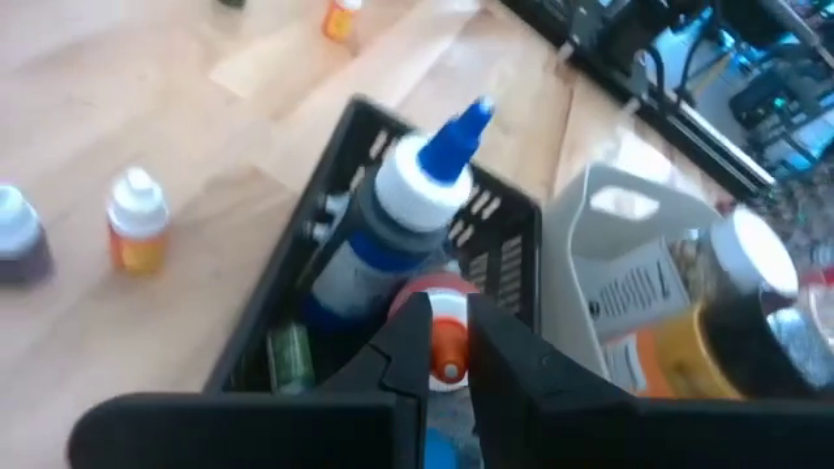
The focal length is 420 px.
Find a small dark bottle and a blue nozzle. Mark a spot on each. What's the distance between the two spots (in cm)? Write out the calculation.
Small dark bottle: at (24, 246), depth ≈ 12.9 cm
Blue nozzle: at (445, 156), depth ≈ 11.7 cm
Gap across the image ≈ 13.1 cm
Depth gap = 12.9 - 11.7 = 1.2 cm
Straight-line distance = sqrt(gap across the image^2 + depth gap^2) = sqrt(13.1^2 + 1.2^2) = 13.2 cm
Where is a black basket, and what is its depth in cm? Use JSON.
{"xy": [497, 227], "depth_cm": 22.3}
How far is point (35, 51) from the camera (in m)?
0.189
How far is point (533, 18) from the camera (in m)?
0.495
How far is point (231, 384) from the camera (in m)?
0.116
